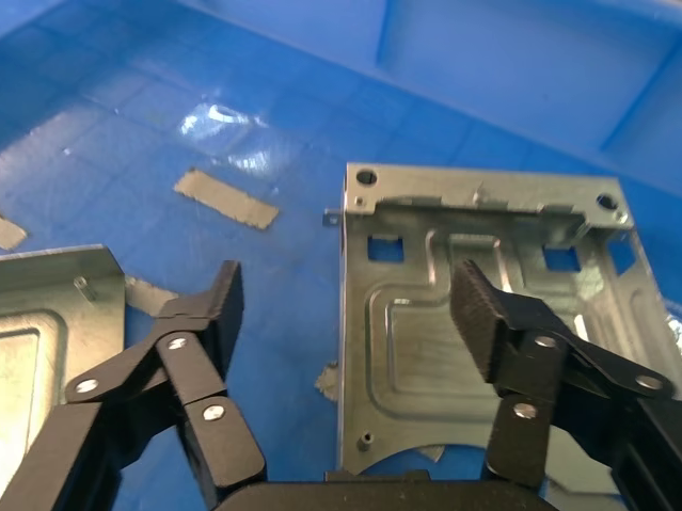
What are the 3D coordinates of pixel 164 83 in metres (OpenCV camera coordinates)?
(-0.126, -0.123, 0.329)

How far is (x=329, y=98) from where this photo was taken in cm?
34.0

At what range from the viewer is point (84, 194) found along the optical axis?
26.5cm

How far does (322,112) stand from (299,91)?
2.8 centimetres

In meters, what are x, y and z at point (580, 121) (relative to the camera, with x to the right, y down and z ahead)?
(0.159, -0.090, 0.315)

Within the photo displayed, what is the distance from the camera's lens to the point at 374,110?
0.338 metres

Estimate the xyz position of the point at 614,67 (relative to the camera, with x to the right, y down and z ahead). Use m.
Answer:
(0.162, -0.112, 0.282)

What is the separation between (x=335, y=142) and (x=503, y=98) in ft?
0.398

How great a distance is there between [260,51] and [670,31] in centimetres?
26.6

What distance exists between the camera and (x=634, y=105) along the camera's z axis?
29.3cm

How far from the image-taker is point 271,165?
11.64 inches

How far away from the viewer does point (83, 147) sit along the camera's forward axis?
28.5cm

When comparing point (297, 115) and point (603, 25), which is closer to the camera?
point (603, 25)

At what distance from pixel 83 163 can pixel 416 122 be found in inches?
8.75

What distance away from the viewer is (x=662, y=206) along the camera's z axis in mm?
315

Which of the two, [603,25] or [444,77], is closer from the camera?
[603,25]

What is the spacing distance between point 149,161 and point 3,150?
89 millimetres

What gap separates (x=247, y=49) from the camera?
1.189 feet

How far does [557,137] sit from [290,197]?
0.193 metres

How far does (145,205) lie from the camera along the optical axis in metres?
0.266
